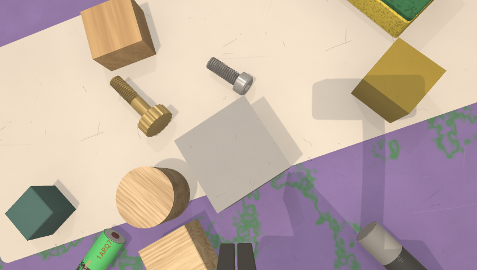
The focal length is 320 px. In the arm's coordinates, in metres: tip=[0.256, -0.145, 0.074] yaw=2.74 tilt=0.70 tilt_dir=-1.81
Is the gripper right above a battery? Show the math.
Battery: pixel (387, 248)
Where the gripper would land if lowered straight down: (259, 218)
Gap right in the picture ≈ 0.095 m
Gap up in the picture ≈ -0.018 m
Picture right, in the arm's axes = (cos(yaw), sin(yaw)) = (cos(2.74), sin(2.74)) = (-0.920, 0.391)
Picture up, in the arm's axes = (-sin(yaw), cos(yaw)) = (-0.391, -0.920)
Move = gap right × picture right + gap up × picture up = 0.095 × (-0.920, 0.391) + (-0.018) × (-0.391, -0.920) = (-0.080, 0.054) m
Target = tip + move = (0.256, -0.145) + (-0.080, 0.054) = (0.176, -0.091) m
Distance to move = √((-0.080)² + 0.054²) = 0.097 m
Lined up (within 0.02 m)? 0.097 ≥ 0.02, so no
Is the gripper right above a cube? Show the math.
Cube: pixel (232, 154)
Where the gripper would land if lowered straight down: (259, 218)
Gap right in the picture ≈ -0.013 m
Gap up in the picture ≈ 0.050 m
Picture right, in the arm's axes = (cos(yaw), sin(yaw)) = (cos(2.74), sin(2.74)) = (-0.920, 0.391)
Picture up, in the arm's axes = (-sin(yaw), cos(yaw)) = (-0.391, -0.920)
Move = gap right × picture right + gap up × picture up = -0.013 × (-0.920, 0.391) + 0.050 × (-0.391, -0.920) = (-0.008, -0.051) m
Target = tip + move = (0.256, -0.145) + (-0.008, -0.051) = (0.248, -0.196) m
Distance to move = √((-0.008)² + (-0.051)²) = 0.052 m
Lined up (within 0.02 m)? 0.052 ≥ 0.02, so no
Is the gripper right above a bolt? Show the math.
Bolt: pixel (149, 115)
Where the gripper would land if lowered straight down: (259, 218)
Gap right in the picture ≈ -0.085 m
Gap up in the picture ≈ 0.085 m
Picture right, in the arm's axes = (cos(yaw), sin(yaw)) = (cos(2.74), sin(2.74)) = (-0.920, 0.391)
Picture up, in the arm's axes = (-sin(yaw), cos(yaw)) = (-0.391, -0.920)
Move = gap right × picture right + gap up × picture up = -0.085 × (-0.920, 0.391) + 0.085 × (-0.391, -0.920) = (0.045, -0.111) m
Target = tip + move = (0.256, -0.145) + (0.045, -0.111) = (0.301, -0.256) m
Distance to move = √(0.045² + (-0.111)²) = 0.120 m
Lined up (within 0.02 m)? 0.120 ≥ 0.02, so no
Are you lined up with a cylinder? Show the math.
Cylinder: pixel (152, 196)
Where the gripper would land if lowered straight down: (259, 218)
Gap right in the picture ≈ -0.076 m
Gap up in the picture ≈ 0.021 m
Picture right, in the arm's axes = (cos(yaw), sin(yaw)) = (cos(2.74), sin(2.74)) = (-0.920, 0.391)
Picture up, in the arm's axes = (-sin(yaw), cos(yaw)) = (-0.391, -0.920)
Move = gap right × picture right + gap up × picture up = -0.076 × (-0.920, 0.391) + 0.021 × (-0.391, -0.920) = (0.062, -0.049) m
Target = tip + move = (0.256, -0.145) + (0.062, -0.049) = (0.318, -0.194) m
Distance to move = √(0.062² + (-0.049)²) = 0.079 m
Lined up (within 0.02 m)? 0.079 ≥ 0.02, so no
